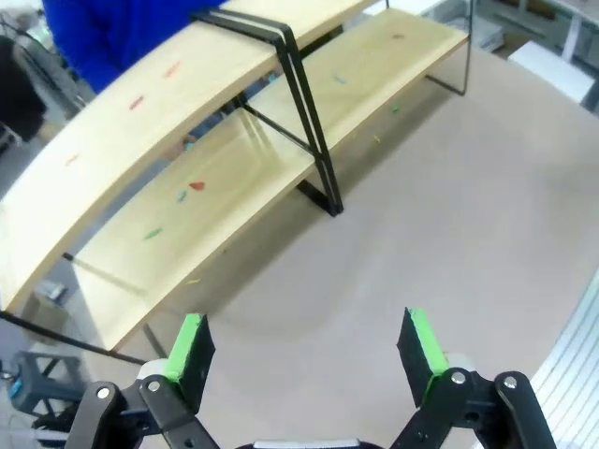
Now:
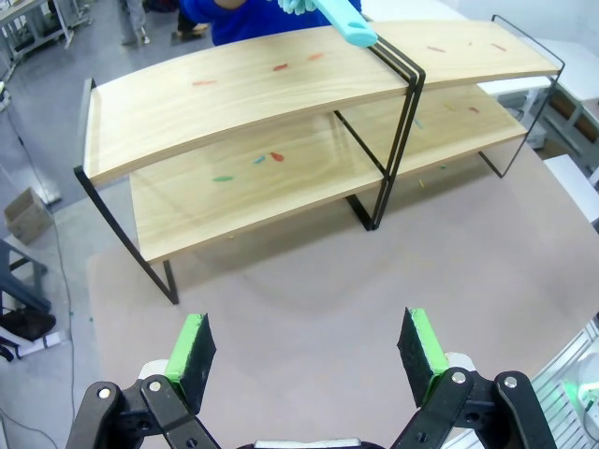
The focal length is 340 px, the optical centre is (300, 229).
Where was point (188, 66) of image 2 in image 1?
[59, 145]
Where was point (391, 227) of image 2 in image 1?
[359, 201]
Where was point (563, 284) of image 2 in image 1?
[576, 185]
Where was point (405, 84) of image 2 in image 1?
[273, 50]
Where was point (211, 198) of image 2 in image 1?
[147, 260]
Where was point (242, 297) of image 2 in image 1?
[230, 339]
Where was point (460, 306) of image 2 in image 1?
[466, 259]
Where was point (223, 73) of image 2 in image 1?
[86, 137]
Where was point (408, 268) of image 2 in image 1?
[393, 240]
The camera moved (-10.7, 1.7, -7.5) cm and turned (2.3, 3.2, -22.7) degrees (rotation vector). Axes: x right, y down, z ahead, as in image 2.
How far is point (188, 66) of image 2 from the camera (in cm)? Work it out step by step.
In image 1: (59, 145)
Lens distortion: too large to triangulate
Estimated depth ≈ 40.7 cm
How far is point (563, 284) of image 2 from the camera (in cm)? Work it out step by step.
In image 1: (576, 185)
Lens distortion: too large to triangulate
Estimated depth ≈ 60.3 cm
